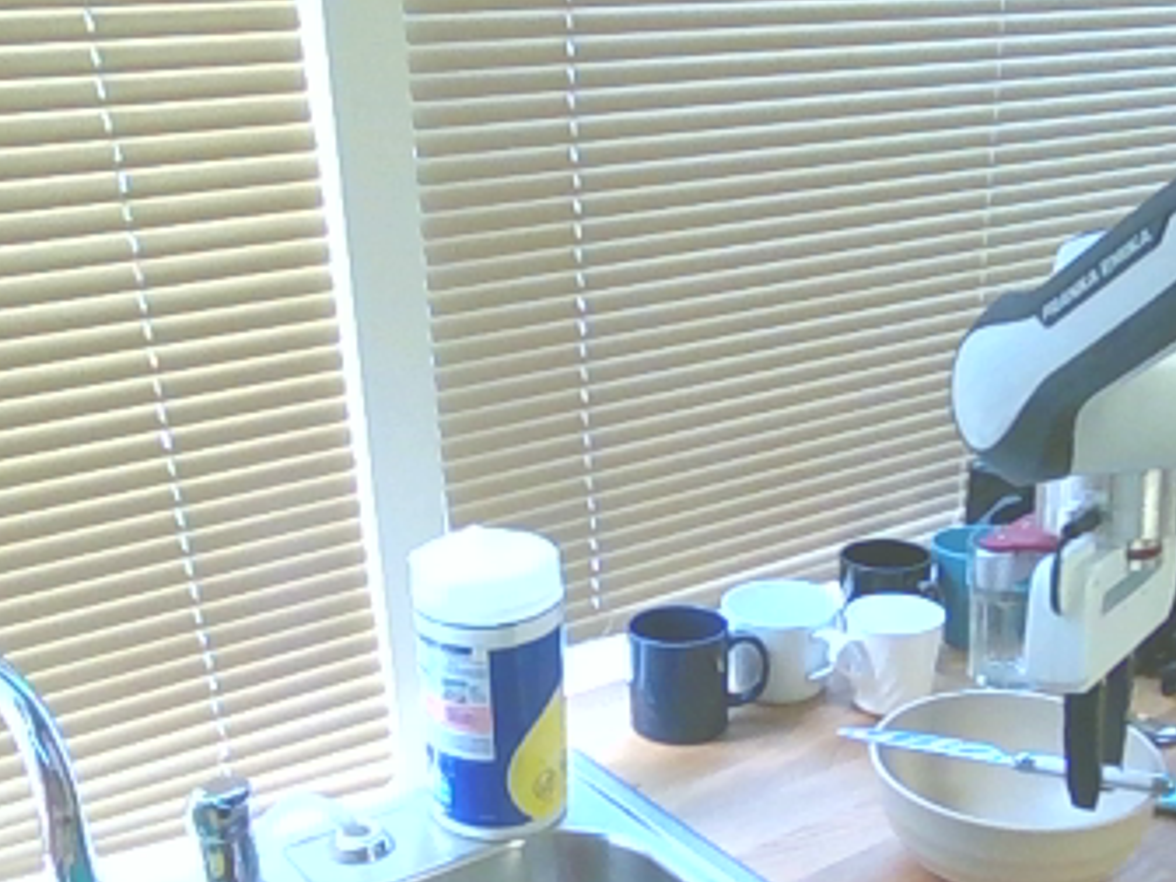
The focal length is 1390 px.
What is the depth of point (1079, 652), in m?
0.779
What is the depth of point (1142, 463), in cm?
72.0
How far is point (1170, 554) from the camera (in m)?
0.905
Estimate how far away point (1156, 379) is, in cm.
69.0
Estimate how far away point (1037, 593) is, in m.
0.789
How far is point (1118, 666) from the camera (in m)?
0.887
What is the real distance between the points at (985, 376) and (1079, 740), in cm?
26.7
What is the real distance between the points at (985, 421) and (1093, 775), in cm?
26.9
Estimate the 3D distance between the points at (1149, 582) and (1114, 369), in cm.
28.8
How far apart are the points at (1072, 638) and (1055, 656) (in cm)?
1.4
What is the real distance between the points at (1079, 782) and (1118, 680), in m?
0.075
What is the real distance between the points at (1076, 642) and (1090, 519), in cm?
8.0
